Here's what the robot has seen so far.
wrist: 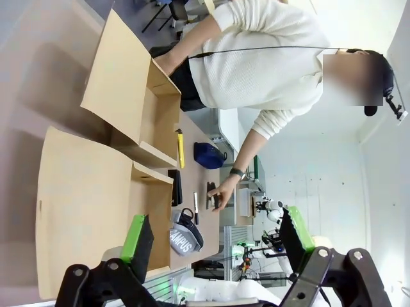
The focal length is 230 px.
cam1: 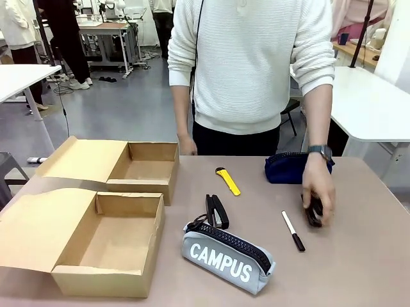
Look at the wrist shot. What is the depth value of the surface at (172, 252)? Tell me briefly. The surface at (172, 252) is at a depth of 732 millimeters.
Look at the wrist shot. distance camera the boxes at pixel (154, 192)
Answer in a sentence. Relative to the camera, the boxes at pixel (154, 192) sit at a depth of 616 millimeters.
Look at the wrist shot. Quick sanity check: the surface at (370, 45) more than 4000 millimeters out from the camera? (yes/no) No
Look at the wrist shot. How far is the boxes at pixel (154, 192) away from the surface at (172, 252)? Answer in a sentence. The boxes at pixel (154, 192) and the surface at (172, 252) are 257 millimeters apart.
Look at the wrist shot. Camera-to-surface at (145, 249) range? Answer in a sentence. Measured from the camera, the surface at (145, 249) is 119 millimeters away.
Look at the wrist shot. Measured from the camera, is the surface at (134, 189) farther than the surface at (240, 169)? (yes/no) No
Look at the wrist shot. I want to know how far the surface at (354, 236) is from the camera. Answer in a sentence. Along the camera's viewing axis, the surface at (354, 236) is 2827 millimeters out.
